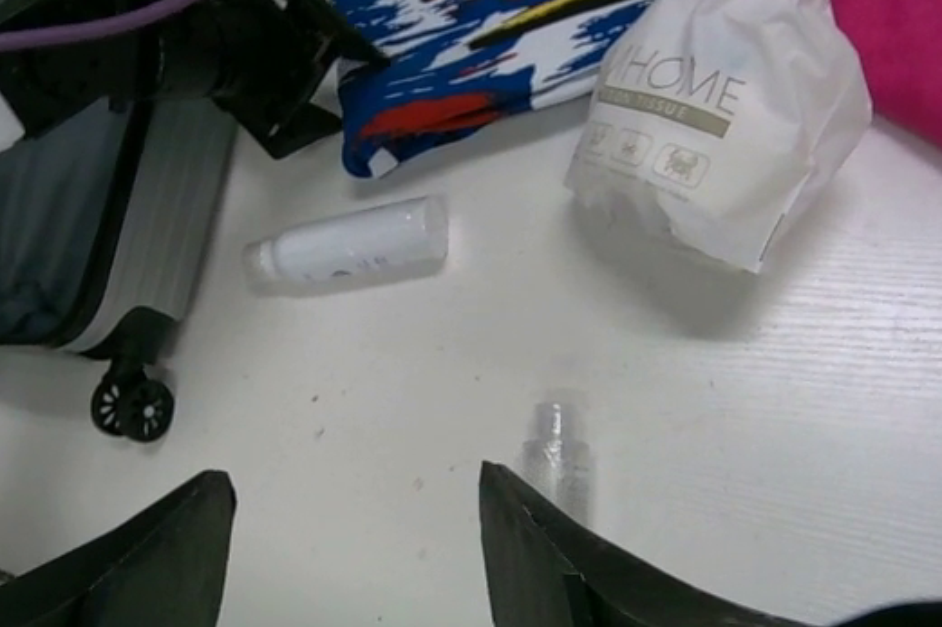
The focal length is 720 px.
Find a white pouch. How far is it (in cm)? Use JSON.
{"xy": [720, 103], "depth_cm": 32.6}
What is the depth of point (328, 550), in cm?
51.0
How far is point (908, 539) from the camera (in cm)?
35.9
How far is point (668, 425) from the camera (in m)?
0.422
